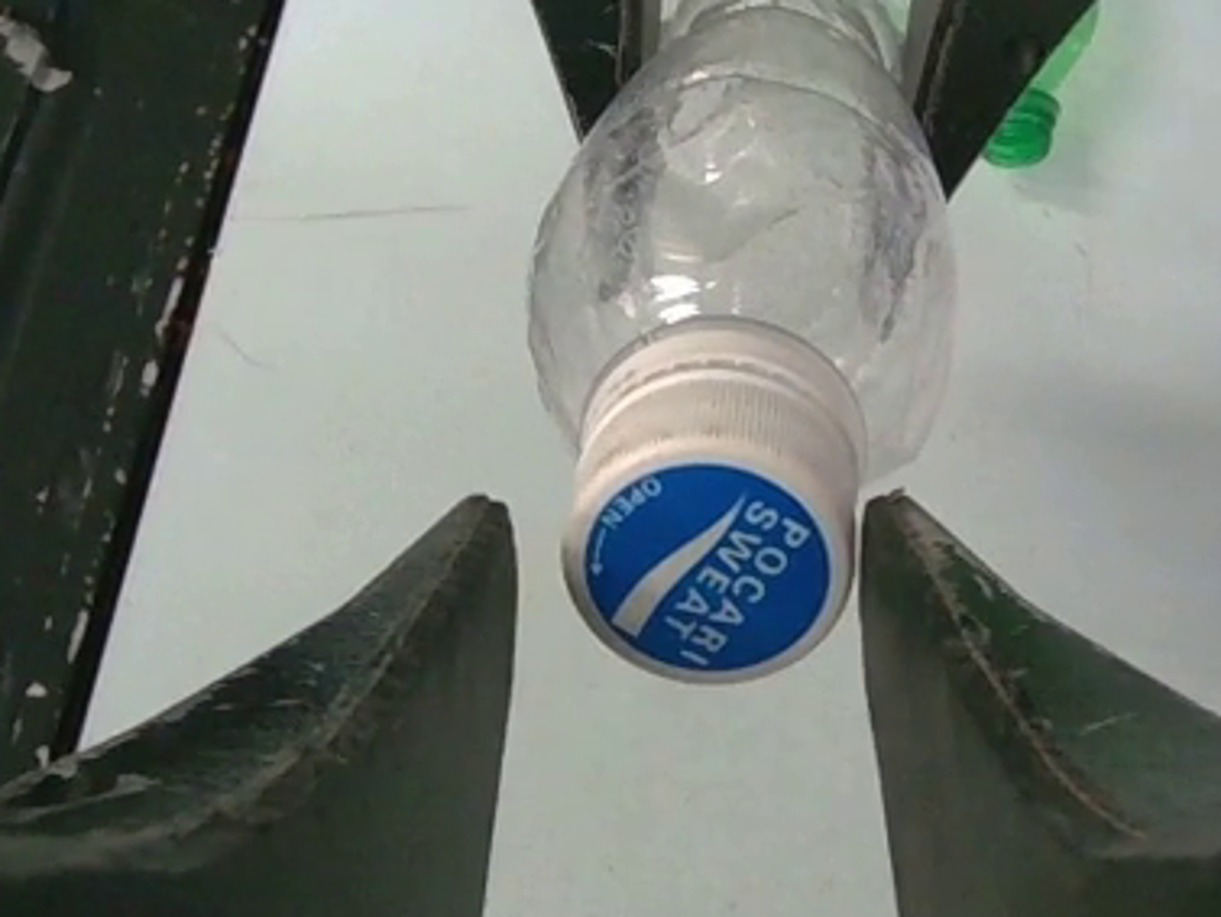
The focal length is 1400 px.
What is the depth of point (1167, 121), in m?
0.571
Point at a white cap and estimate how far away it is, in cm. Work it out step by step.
Position in the image: (710, 526)
Opposite edges: (694, 679), (731, 322)
Size in the image = √((731 - 694)² + (679 - 322)²) = 359 px
Physical size ≈ 3.7 cm
Distance from the camera = focal length · physical size / size in the image = 1400 · 3.7 / 359 = 14.4 cm
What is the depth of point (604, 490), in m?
0.135
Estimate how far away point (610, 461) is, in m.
0.136
